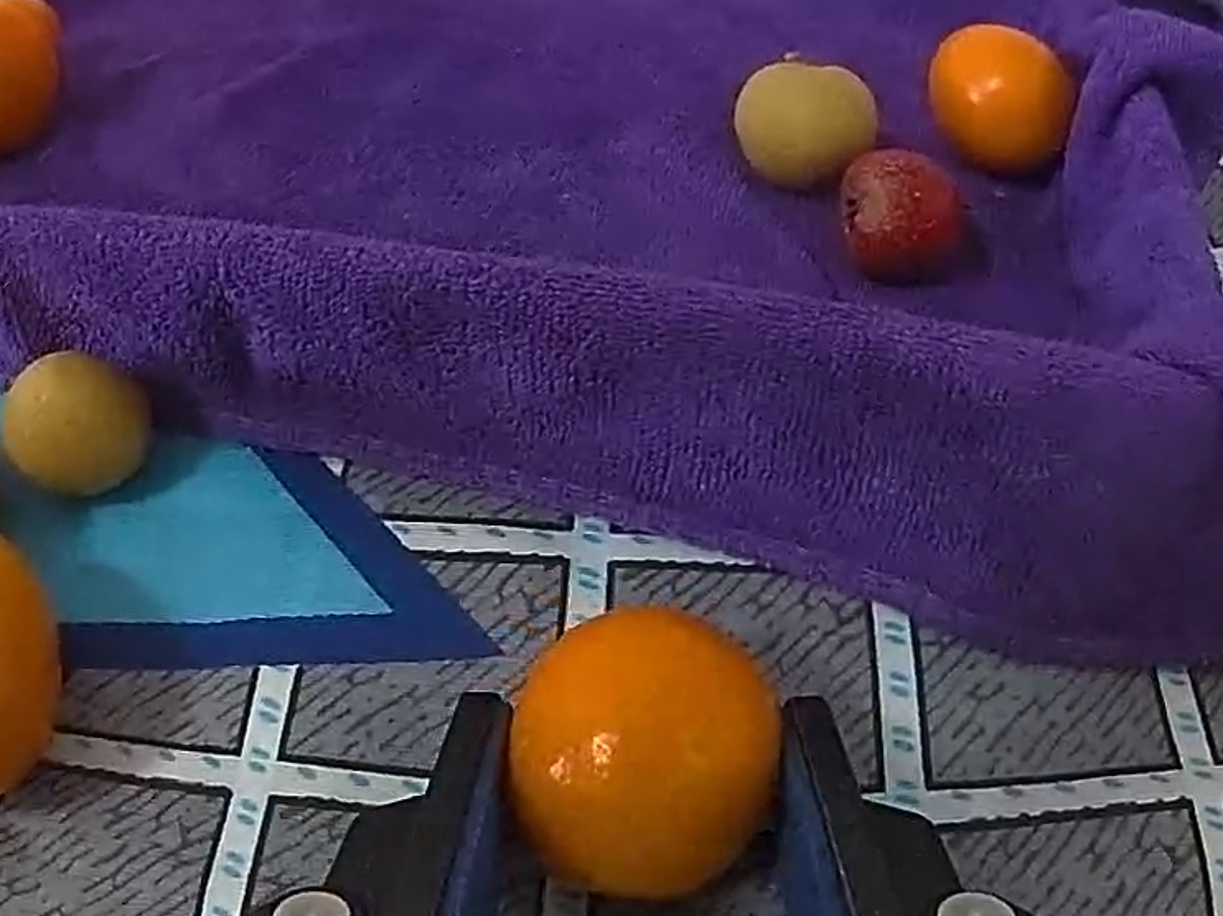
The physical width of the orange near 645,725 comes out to one inch.
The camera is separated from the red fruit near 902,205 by seven inches.
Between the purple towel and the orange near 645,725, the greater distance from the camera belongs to the purple towel.
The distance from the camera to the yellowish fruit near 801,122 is seven inches.
